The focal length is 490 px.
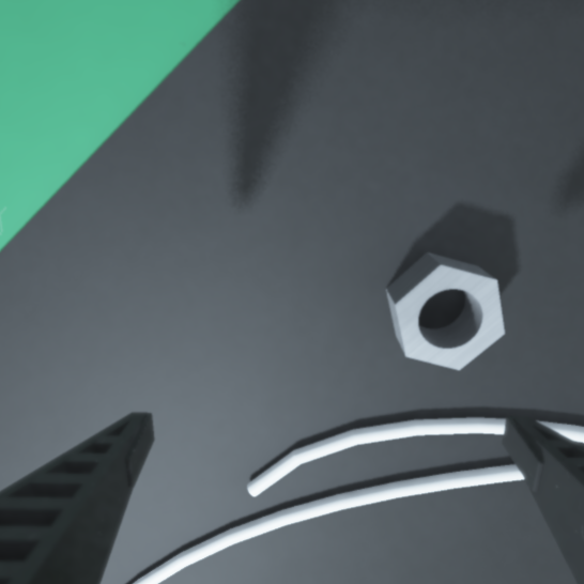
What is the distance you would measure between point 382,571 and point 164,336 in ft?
0.45

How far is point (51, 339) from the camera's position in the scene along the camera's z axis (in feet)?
0.59

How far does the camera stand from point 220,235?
6.56 inches

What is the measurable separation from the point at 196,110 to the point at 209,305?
65 millimetres

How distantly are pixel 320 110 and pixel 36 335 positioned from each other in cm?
12.7

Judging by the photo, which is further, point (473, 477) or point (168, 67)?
point (473, 477)

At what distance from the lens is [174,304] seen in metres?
0.17

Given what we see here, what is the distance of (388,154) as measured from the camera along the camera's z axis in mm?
158

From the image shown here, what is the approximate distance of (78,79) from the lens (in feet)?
0.50

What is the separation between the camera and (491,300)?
15.5 cm

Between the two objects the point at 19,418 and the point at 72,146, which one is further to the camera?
the point at 19,418

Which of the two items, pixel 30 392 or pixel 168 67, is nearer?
pixel 168 67

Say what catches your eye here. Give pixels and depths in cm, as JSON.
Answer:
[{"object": "nut", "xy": [461, 332], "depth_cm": 16.7}]

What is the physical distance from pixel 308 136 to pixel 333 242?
35 millimetres

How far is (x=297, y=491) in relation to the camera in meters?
0.20

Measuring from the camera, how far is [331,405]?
187 mm

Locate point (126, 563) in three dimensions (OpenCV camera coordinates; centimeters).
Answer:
(-7.1, 11.6, 21.1)

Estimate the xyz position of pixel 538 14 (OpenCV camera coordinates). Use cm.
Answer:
(7.3, -8.2, 14.6)
